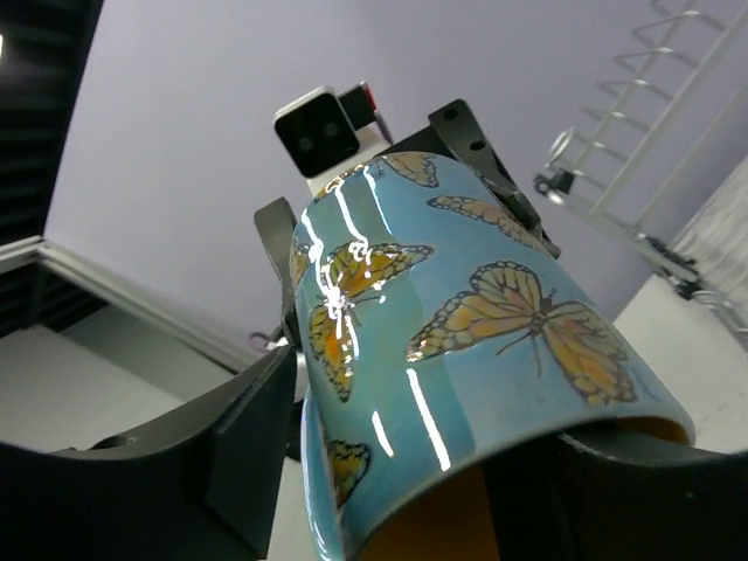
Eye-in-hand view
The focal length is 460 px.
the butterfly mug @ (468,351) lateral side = right
